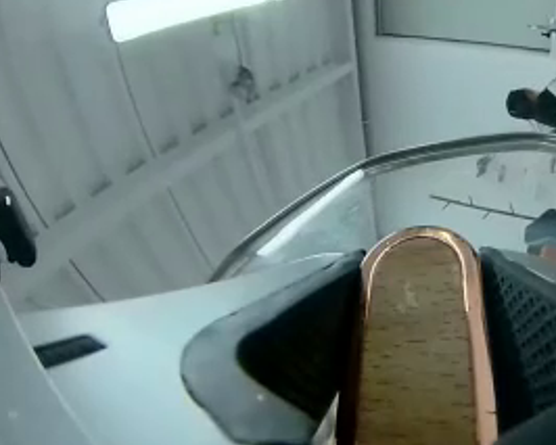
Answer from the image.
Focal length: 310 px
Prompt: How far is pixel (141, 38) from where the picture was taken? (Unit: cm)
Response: Approx. 172.0 centimetres.

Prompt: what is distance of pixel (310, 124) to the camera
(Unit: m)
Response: Approx. 3.082 metres.

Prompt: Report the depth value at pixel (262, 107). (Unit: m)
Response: Approx. 2.392 metres.

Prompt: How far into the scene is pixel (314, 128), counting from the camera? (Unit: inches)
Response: Approx. 123.9 inches.

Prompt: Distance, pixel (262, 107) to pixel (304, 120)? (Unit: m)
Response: Approx. 0.715 metres.

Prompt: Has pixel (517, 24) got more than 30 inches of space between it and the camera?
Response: Yes.

